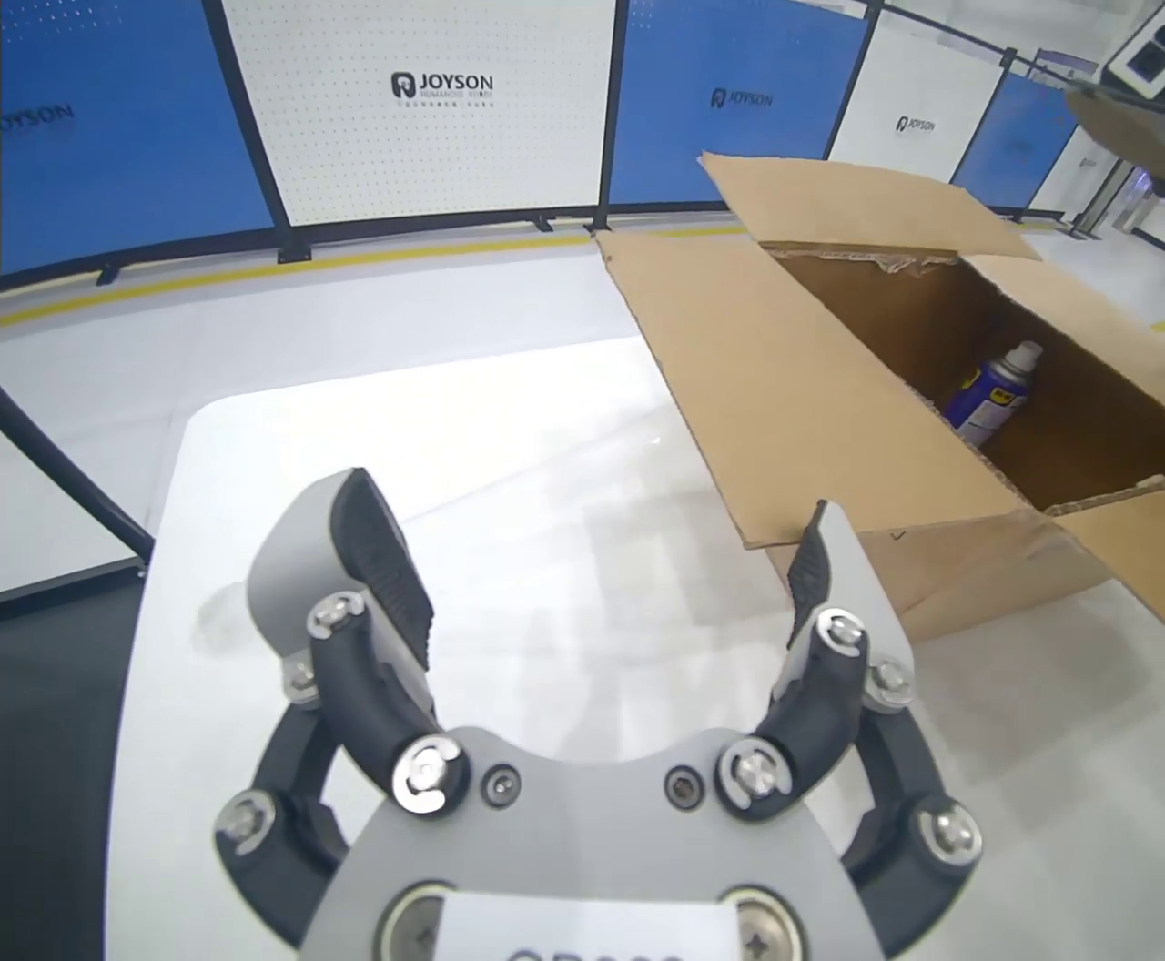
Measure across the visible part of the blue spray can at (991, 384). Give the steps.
Physical size ≈ 4.2 cm
Endpoints: (978, 371), (1017, 408)
Size in pixels = √((1017 − 978)² + (408 − 371)²) = 54 px
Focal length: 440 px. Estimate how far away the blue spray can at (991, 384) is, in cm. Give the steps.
Distance from the camera = focal length × physical size ÷ size in pixels = 440 × 4.2 ÷ 54 = 34.2 cm
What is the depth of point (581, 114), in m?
1.915
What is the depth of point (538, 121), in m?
1.876
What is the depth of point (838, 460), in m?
0.167
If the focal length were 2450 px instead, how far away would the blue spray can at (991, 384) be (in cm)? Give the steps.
Distance from the camera = focal length × physical size ÷ size in pixels = 2450 × 4.2 ÷ 54 = 190.6 cm
